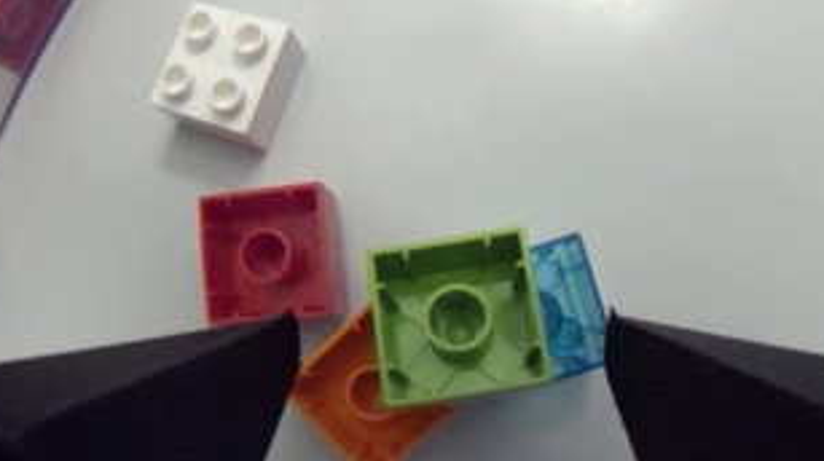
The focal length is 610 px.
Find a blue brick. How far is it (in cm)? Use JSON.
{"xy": [573, 304], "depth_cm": 13.6}
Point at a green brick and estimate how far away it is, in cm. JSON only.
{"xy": [454, 314], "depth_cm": 11.9}
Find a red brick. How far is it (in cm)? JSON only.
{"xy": [269, 250], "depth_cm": 14.5}
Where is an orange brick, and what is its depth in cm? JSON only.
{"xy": [363, 400], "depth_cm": 13.4}
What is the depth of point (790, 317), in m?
0.153
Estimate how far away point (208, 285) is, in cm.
13.6
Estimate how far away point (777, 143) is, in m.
0.164
